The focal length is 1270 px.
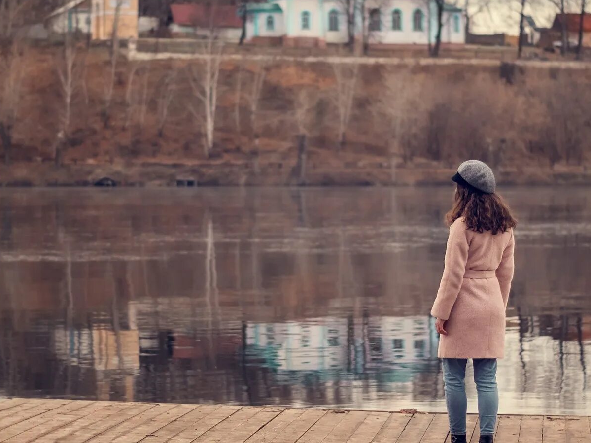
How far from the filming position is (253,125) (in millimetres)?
68561

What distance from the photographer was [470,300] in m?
7.24

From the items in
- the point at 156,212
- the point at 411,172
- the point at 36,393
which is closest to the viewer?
the point at 36,393

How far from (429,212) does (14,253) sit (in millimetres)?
16935

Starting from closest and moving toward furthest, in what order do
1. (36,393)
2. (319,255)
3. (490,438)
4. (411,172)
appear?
(490,438)
(36,393)
(319,255)
(411,172)

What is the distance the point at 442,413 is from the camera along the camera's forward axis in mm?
8643

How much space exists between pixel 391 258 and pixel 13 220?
14.9m

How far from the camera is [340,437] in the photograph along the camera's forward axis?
25.6 feet

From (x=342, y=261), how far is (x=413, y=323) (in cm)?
802

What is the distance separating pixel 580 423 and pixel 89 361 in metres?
6.31

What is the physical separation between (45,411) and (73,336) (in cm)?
627

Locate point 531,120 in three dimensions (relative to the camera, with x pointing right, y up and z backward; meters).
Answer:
(12.92, 5.54, -69.60)

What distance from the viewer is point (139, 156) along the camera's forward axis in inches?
2580

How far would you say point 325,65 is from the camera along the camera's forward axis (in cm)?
7943

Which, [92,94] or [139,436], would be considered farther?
[92,94]

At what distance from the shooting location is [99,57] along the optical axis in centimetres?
7707

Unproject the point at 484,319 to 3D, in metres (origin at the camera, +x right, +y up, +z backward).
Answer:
(1.07, -0.56, -7.23)

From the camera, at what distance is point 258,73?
74.7 metres

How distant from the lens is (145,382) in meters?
12.0

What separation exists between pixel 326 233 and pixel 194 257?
6.55 metres

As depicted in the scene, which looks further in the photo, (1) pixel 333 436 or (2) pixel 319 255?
(2) pixel 319 255

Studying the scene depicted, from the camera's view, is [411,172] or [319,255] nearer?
[319,255]

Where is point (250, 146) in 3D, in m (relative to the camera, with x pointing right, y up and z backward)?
(-2.38, 3.96, -66.64)
